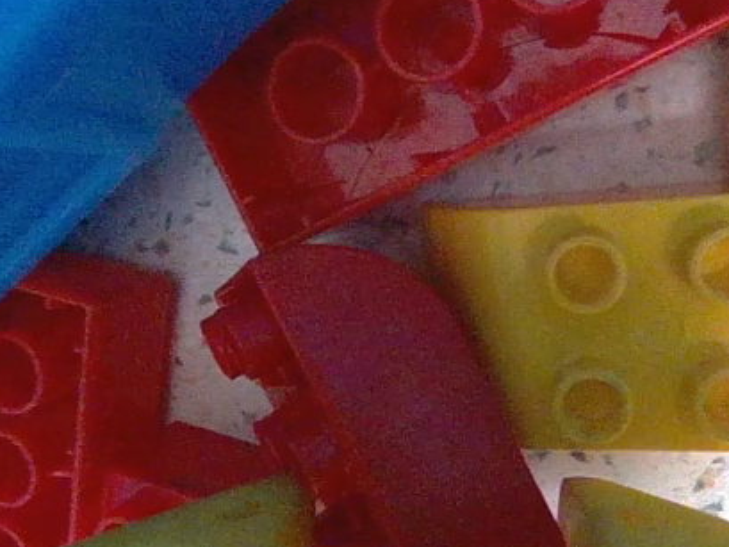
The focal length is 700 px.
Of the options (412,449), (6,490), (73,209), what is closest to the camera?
(412,449)

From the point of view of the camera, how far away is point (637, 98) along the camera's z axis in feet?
0.306

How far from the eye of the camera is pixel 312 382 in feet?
0.231

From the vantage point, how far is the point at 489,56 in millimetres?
79

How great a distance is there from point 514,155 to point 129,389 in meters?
0.070

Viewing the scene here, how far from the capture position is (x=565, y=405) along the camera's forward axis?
0.085m

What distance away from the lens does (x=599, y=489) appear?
0.267ft

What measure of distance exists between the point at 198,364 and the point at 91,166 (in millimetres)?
46

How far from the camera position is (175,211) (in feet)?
0.392

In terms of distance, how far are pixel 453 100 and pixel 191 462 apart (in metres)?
0.068

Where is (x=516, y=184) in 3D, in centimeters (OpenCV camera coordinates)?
(2.2, -1.3, 10.1)

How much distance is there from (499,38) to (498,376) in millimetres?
42

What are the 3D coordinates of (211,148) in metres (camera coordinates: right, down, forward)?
(-0.019, -0.016, 0.089)

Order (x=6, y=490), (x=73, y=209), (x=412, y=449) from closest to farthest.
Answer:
(x=412, y=449)
(x=73, y=209)
(x=6, y=490)

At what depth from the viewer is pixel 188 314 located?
4.82 inches

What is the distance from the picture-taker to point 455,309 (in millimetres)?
93

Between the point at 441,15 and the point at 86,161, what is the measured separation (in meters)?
0.046

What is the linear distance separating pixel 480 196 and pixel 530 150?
1.0 centimetres

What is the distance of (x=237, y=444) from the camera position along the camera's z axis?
0.119 m

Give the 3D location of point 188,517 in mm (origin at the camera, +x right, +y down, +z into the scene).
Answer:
(-19, 27, 79)

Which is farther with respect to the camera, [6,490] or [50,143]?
[6,490]

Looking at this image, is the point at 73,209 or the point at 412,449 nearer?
the point at 412,449
